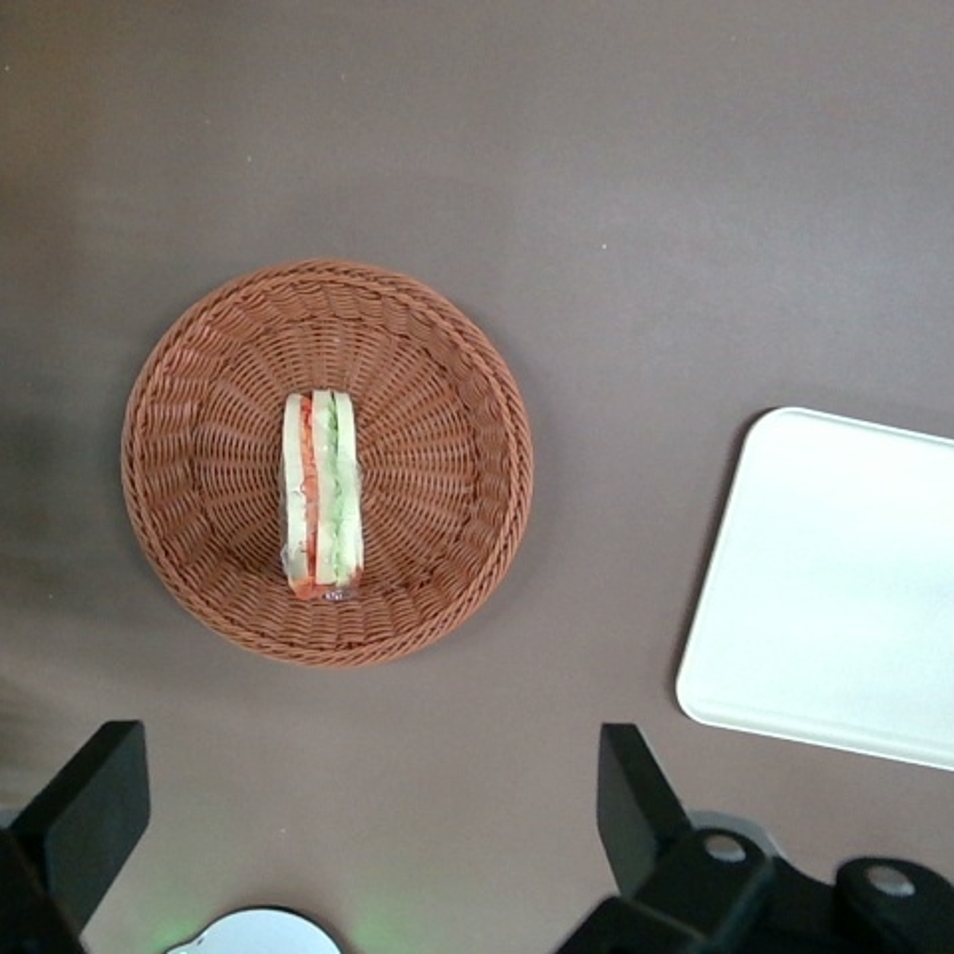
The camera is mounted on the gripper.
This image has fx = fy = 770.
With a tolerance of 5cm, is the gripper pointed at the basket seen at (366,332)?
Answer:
No.
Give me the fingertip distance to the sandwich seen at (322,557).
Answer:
34.4cm.
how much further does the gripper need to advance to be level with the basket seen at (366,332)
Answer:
42.8cm.
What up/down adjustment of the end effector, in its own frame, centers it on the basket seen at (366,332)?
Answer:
9.7cm up.
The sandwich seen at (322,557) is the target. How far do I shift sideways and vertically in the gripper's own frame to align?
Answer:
6.0cm to the left / 4.9cm down.
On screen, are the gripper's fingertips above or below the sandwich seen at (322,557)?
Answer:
Below.
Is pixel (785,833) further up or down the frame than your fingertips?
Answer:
Down.
